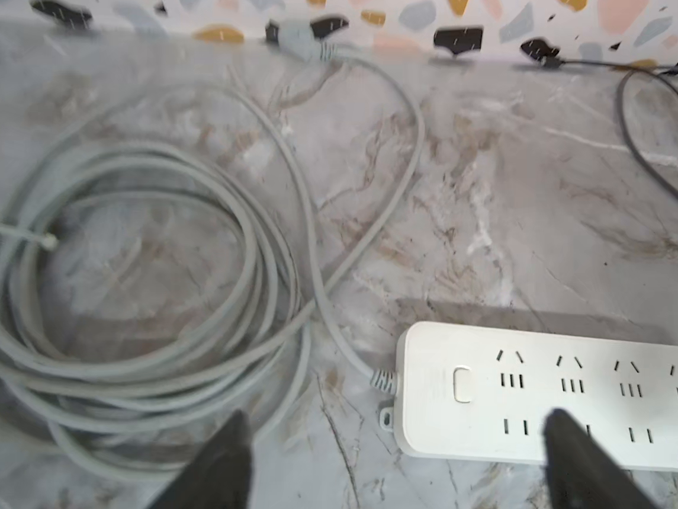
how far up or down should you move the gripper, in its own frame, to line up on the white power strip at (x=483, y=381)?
down: 12.4 centimetres
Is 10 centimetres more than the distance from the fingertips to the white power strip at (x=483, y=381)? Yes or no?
no
